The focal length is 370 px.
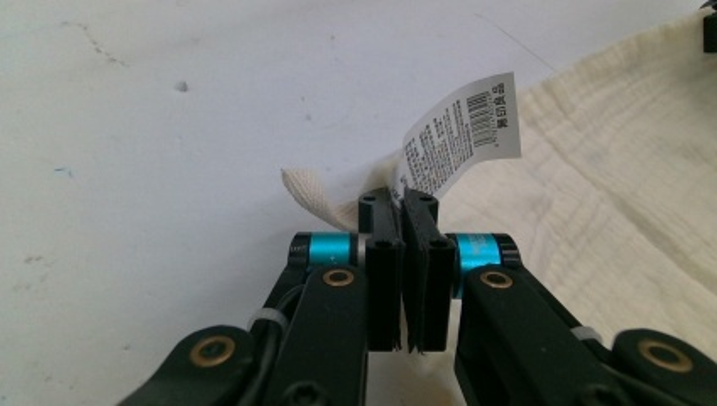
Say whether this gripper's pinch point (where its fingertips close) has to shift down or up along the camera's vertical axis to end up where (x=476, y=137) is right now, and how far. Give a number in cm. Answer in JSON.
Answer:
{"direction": "up", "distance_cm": 3.4}

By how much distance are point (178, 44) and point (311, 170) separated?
3.89 inches

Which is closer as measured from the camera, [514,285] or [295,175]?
[514,285]

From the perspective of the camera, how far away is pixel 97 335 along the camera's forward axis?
110 mm

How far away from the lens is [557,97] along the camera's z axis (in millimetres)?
210

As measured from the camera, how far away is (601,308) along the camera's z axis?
0.144 metres

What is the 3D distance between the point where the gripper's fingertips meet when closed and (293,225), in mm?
41

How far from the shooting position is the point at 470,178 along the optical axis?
168 mm

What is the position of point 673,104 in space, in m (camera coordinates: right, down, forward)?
(0.196, -0.062, 0.227)

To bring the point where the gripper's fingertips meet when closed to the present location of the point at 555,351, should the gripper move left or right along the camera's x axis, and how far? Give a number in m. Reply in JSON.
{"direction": "right", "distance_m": 0.020}

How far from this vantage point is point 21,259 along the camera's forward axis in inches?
4.62

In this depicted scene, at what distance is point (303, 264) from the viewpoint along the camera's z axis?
8.4cm

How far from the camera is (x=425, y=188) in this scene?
137 millimetres

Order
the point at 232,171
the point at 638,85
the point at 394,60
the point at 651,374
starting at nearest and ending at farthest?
the point at 651,374, the point at 232,171, the point at 394,60, the point at 638,85

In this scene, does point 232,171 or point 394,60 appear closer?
point 232,171

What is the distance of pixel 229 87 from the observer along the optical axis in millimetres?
172

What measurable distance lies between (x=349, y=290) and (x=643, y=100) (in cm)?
24.8

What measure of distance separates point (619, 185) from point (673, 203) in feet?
0.093

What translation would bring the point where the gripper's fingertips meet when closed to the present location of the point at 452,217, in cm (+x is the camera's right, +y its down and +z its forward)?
(2.9, -0.2, 3.8)

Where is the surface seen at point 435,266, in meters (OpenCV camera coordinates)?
(0.016, 0.013, 0.077)

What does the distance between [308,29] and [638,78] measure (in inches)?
8.34

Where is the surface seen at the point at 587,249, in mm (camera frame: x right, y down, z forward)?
(99, 20, 158)

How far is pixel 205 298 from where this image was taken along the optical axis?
0.121 metres

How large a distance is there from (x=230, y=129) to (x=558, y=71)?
0.642 feet

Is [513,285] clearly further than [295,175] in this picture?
No

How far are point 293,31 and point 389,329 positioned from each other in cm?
17.6

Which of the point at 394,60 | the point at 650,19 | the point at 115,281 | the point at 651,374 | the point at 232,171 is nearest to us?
the point at 651,374
